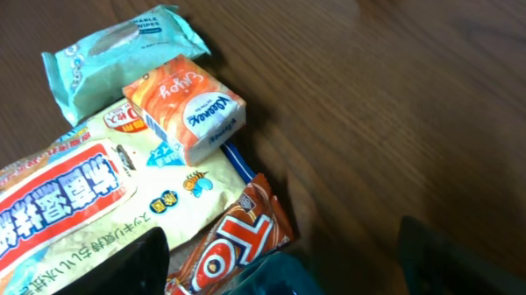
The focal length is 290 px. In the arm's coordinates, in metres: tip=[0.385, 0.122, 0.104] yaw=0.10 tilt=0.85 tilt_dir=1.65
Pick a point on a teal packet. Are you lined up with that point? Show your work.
Teal packet: at (99, 64)
Going straight down, the gripper lands at: (271, 260)
Error right in the picture ≈ -0.130 m
Error up in the picture ≈ 0.134 m
Picture right, in the arm's axes = (cos(yaw), sin(yaw)) = (cos(0.10), sin(0.10)) = (0.995, 0.100)
Picture up, in the arm's axes = (-sin(yaw), cos(yaw)) = (-0.100, 0.995)
Move = error right * picture right + error up * picture up = -0.130 * (0.995, 0.100) + 0.134 * (-0.100, 0.995) = (-0.143, 0.120) m
Goal = tip + move = (0.385, 0.122) + (-0.143, 0.120) = (0.242, 0.242) m
Distance to move = sqrt((-0.143)^2 + 0.120^2) = 0.187 m
Lined up (within 0.02 m)? 0.187 >= 0.02, so no
